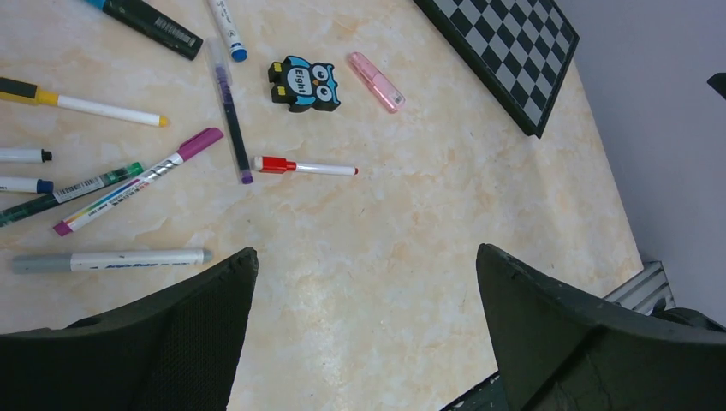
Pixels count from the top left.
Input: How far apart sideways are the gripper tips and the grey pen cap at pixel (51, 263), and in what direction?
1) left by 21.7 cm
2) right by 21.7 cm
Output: 1
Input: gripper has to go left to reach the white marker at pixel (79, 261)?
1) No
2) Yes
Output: 2
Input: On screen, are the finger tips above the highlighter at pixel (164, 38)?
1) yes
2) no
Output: 2
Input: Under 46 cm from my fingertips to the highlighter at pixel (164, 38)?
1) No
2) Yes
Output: 2
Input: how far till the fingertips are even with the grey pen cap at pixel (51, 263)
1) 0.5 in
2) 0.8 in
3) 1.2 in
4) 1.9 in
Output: 4
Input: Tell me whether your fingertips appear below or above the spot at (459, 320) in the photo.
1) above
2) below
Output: 1
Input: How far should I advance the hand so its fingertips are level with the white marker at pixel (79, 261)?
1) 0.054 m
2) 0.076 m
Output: 1
